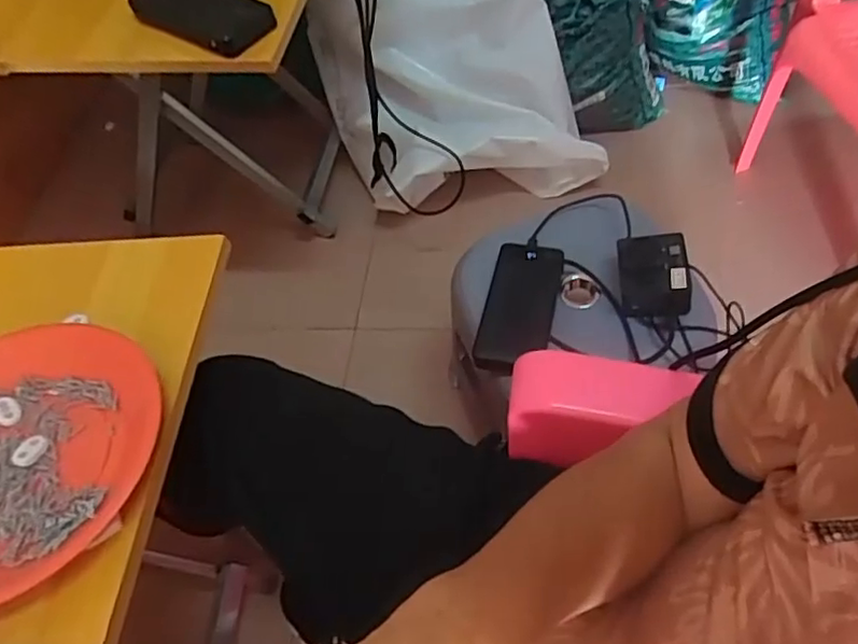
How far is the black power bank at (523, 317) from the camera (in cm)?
73.8
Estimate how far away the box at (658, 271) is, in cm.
72.8
